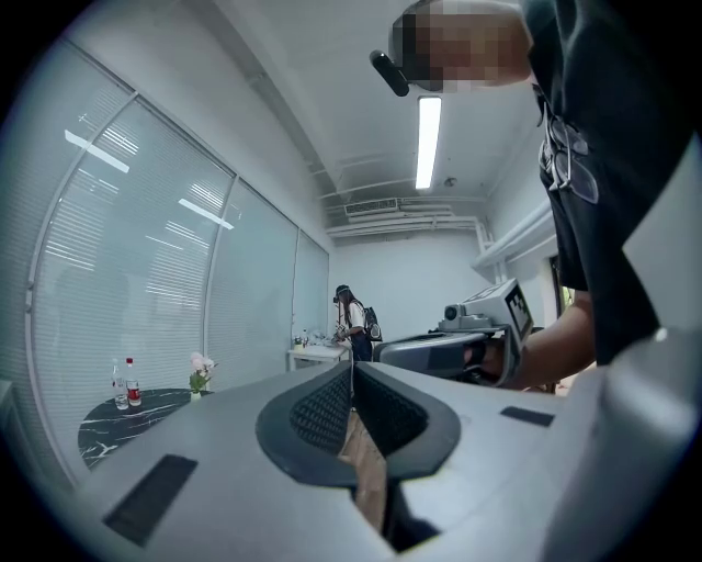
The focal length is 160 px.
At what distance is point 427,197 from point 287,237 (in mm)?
2486

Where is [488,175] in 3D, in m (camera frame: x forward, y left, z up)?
(2.018, -2.356, 1.793)

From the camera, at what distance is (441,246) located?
9.598 ft

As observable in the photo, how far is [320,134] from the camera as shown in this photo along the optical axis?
70.31 inches

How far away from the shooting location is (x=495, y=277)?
7.943ft

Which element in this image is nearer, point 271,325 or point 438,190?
point 271,325

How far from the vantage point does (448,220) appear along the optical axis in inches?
100.07

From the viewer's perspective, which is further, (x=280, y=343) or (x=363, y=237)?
(x=363, y=237)

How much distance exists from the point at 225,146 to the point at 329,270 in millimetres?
2556

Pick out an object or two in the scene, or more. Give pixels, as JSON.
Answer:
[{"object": "flowers", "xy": [200, 366]}]

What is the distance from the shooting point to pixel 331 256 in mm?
3355

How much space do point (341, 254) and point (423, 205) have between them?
6.038 feet

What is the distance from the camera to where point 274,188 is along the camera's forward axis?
174.3 cm

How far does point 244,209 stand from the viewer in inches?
53.13

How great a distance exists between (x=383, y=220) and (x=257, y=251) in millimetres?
2183

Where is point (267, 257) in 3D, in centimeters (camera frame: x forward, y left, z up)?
(165.2, 88.0, 25.0)

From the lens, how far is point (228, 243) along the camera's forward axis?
120.1 centimetres

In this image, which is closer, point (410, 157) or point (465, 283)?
point (410, 157)
